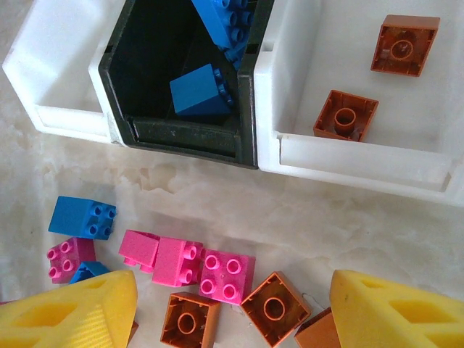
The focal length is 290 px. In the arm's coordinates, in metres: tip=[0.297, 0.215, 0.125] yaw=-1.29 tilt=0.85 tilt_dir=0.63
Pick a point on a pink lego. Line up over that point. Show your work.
Pink lego: pixel (177, 270)
Going straight down, the gripper lands at: (289, 280)
Gap right in the picture ~ -0.071 m
Gap up in the picture ~ 0.007 m
Picture right, in the arm's axes = (cos(yaw), sin(yaw)) = (cos(-1.29), sin(-1.29)) = (0.277, -0.961)
Picture up, in the arm's axes = (-sin(yaw), cos(yaw)) = (0.961, 0.277)
Move = gap right * picture right + gap up * picture up = -0.071 * (0.277, -0.961) + 0.007 * (0.961, 0.277) = (-0.013, 0.070) m
Goal = tip + move = (0.297, 0.215) + (-0.013, 0.070) = (0.284, 0.285) m
Distance to move = sqrt((-0.013)**2 + 0.070**2) = 0.071 m
Lined up before moving (within 0.02 m)? 0.071 >= 0.02, so no
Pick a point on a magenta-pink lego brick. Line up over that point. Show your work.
Magenta-pink lego brick: pixel (228, 272)
Going straight down, the gripper lands at: (289, 280)
Gap right in the picture ~ -0.040 m
Gap up in the picture ~ 0.005 m
Picture right, in the arm's axes = (cos(yaw), sin(yaw)) = (cos(-1.29), sin(-1.29)) = (0.277, -0.961)
Picture up, in the arm's axes = (-sin(yaw), cos(yaw)) = (0.961, 0.277)
Move = gap right * picture right + gap up * picture up = -0.040 * (0.277, -0.961) + 0.005 * (0.961, 0.277) = (-0.006, 0.040) m
Goal = tip + move = (0.297, 0.215) + (-0.006, 0.040) = (0.291, 0.255) m
Distance to move = sqrt((-0.006)**2 + 0.040**2) = 0.040 m
Lined up before moving (within 0.02 m)? 0.040 >= 0.02, so no
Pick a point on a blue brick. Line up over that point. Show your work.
Blue brick: pixel (81, 217)
Going straight down, the gripper lands at: (289, 280)
Gap right in the picture ~ -0.164 m
Gap up in the picture ~ 0.048 m
Picture right, in the arm's axes = (cos(yaw), sin(yaw)) = (cos(-1.29), sin(-1.29)) = (0.277, -0.961)
Picture up, in the arm's axes = (-sin(yaw), cos(yaw)) = (0.961, 0.277)
Move = gap right * picture right + gap up * picture up = -0.164 * (0.277, -0.961) + 0.048 * (0.961, 0.277) = (0.001, 0.171) m
Goal = tip + move = (0.297, 0.215) + (0.001, 0.171) = (0.298, 0.386) m
Distance to move = sqrt(0.001**2 + 0.171**2) = 0.171 m
Lined up before moving (within 0.02 m)? 0.171 >= 0.02, so no
